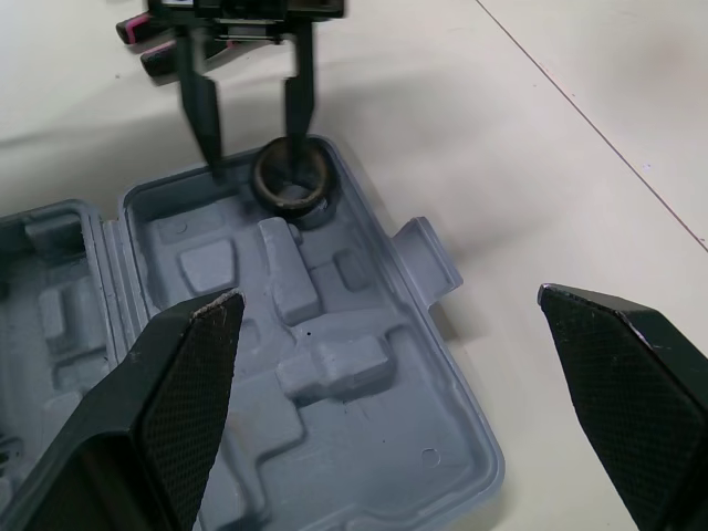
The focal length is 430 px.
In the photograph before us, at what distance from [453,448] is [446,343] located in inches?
1.91

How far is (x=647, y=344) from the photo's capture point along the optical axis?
67 mm

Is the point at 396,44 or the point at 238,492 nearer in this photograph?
the point at 238,492

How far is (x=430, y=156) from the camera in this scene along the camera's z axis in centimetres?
26.7

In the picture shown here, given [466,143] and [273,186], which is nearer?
[273,186]

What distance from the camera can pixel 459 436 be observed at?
0.598 feet

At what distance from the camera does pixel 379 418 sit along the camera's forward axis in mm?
187

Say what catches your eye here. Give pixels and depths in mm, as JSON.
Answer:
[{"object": "tape roll", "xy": [315, 183], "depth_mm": 236}]

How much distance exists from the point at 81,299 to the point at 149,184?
0.065m

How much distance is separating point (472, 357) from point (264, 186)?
13.6cm

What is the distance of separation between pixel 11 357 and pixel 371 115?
231mm

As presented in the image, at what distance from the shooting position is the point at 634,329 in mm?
70

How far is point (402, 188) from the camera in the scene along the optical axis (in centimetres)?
25.4

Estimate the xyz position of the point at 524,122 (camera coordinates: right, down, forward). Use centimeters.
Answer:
(11.2, -9.7, 28.9)

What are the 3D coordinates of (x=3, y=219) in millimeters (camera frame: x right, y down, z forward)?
(-168, -22, 204)

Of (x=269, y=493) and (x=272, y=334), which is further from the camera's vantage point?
(x=272, y=334)

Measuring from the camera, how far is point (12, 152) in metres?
0.249

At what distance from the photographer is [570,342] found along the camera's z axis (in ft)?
0.292
